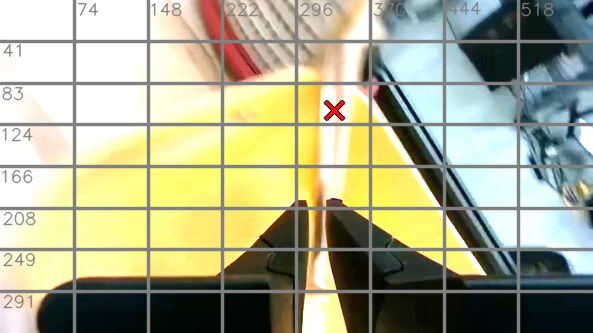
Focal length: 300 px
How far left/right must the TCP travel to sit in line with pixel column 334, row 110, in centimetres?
0.7 centimetres to the right
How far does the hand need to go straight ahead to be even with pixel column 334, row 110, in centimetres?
around 3.6 centimetres
